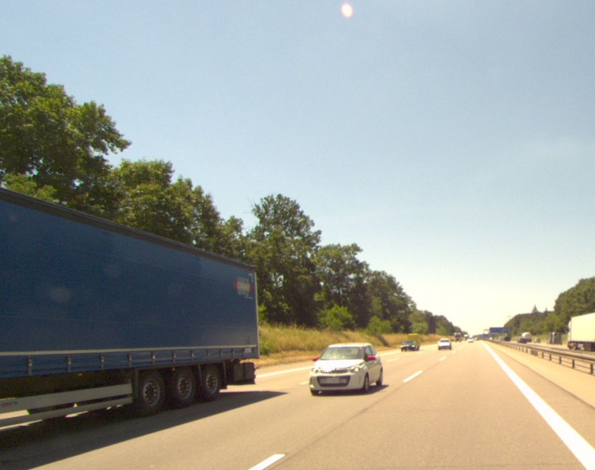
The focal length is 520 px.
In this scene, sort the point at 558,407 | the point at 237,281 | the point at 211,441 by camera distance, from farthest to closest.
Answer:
the point at 237,281, the point at 558,407, the point at 211,441

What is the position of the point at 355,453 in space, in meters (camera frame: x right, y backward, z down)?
(0.78, -7.37, 3.14)

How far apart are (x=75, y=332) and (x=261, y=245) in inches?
2185

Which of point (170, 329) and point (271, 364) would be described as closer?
point (170, 329)

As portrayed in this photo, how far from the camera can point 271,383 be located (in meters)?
21.4

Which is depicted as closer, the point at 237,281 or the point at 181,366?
the point at 181,366

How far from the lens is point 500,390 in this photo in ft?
45.5

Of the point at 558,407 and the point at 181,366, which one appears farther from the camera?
the point at 181,366

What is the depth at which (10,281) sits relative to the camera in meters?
9.84

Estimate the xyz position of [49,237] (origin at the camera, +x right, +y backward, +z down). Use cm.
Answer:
(-385, -1080, 19)

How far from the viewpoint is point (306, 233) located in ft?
263

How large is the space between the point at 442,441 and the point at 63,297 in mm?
6998

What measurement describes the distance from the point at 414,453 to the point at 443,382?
1117cm

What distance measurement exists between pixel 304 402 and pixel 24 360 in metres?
6.61

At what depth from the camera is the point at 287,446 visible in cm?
831

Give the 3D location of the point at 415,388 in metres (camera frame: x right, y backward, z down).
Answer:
(3.60, -15.88, 4.77)

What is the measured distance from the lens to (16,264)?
10.0m

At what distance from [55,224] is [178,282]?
3.71 m

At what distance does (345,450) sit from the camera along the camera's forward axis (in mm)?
7632

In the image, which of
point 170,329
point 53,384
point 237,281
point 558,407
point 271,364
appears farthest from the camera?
point 271,364

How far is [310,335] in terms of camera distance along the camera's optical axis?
185 ft

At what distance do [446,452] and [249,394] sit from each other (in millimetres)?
11470

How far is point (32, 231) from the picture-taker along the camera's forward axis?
34.3 ft
